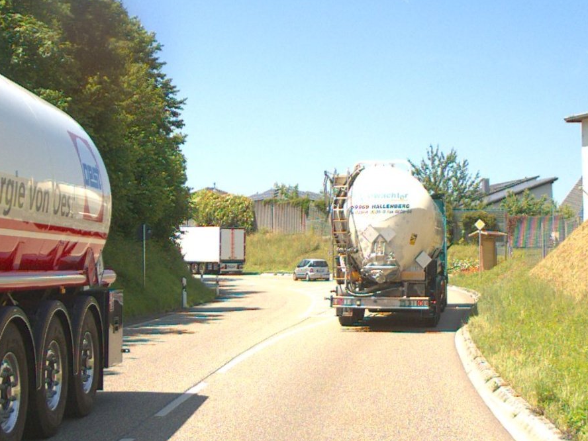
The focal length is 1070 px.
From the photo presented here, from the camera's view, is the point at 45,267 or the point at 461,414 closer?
the point at 45,267

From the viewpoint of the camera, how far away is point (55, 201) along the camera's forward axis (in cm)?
954

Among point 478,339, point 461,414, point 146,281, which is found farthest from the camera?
point 146,281

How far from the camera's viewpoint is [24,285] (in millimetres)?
8628

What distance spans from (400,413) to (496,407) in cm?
106

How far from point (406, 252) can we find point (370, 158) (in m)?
2.30

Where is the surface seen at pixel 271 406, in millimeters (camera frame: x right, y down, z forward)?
(-240, 1902, 11432)

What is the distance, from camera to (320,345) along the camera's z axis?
20423mm

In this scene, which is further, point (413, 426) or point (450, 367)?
point (450, 367)

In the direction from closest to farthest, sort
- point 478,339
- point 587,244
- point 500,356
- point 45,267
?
point 45,267 → point 500,356 → point 478,339 → point 587,244

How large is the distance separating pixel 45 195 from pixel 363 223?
15926 millimetres

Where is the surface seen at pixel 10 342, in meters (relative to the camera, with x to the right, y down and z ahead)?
(-2.10, 0.86, 7.87)

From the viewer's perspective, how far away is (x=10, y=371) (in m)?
7.93

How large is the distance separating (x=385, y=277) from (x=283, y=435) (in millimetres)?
15365

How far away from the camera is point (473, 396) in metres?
12.4

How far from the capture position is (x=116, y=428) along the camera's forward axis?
32.5 feet

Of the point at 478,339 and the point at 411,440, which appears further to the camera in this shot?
the point at 478,339

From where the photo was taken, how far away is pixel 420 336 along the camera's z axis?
2368cm

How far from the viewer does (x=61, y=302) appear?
32.2ft

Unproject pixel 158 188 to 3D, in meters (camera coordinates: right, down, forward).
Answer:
(-5.69, -1.27, 45.02)

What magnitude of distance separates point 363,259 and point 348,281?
27.5 inches

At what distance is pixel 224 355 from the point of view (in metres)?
17.9

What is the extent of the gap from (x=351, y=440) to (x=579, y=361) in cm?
491
